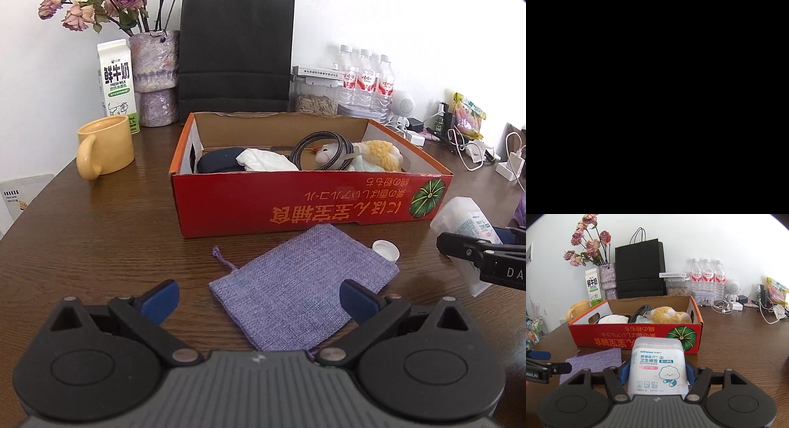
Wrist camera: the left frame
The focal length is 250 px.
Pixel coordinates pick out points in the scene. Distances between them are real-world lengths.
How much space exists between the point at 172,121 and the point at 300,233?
477 mm

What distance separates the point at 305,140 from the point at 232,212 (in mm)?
181

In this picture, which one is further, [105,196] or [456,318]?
[105,196]

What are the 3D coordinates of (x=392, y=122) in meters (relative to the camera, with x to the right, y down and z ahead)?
(0.394, -0.279, 0.655)

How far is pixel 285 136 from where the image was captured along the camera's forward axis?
1.396ft

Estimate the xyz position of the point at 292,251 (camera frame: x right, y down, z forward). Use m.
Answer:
(0.027, 0.033, 0.221)

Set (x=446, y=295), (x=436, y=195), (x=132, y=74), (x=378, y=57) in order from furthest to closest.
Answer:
(x=378, y=57) > (x=132, y=74) > (x=436, y=195) > (x=446, y=295)

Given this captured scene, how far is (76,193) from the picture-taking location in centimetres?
30.3

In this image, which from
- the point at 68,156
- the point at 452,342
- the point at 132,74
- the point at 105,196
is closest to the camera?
the point at 452,342

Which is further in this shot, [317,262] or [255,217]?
[255,217]

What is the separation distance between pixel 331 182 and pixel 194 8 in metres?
0.506

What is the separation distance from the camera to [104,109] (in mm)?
463

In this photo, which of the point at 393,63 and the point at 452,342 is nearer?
the point at 452,342

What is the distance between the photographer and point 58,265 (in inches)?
7.61

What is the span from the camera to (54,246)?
0.214m

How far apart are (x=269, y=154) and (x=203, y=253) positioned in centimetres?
15.5

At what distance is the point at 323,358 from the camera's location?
0.186 ft

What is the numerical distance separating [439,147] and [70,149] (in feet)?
3.829

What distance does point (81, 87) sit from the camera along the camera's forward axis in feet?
1.748

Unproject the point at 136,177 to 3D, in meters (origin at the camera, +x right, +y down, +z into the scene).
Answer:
(-0.190, -0.055, 0.341)

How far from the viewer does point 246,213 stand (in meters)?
0.231

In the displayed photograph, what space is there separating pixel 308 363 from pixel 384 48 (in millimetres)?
802

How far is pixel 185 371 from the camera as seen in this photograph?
0.050 metres
